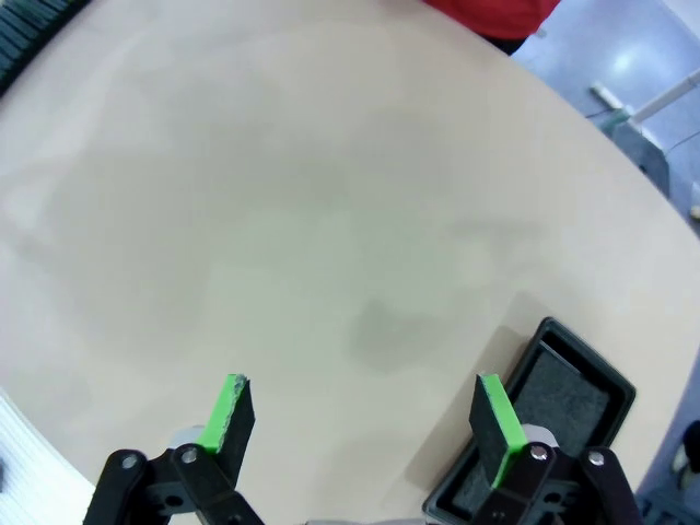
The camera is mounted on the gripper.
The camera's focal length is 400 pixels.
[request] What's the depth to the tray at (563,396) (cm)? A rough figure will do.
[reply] 30
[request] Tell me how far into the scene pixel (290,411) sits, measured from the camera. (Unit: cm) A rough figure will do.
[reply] 29
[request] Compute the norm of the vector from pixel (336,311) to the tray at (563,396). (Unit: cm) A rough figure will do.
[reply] 21
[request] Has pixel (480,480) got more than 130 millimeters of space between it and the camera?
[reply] yes
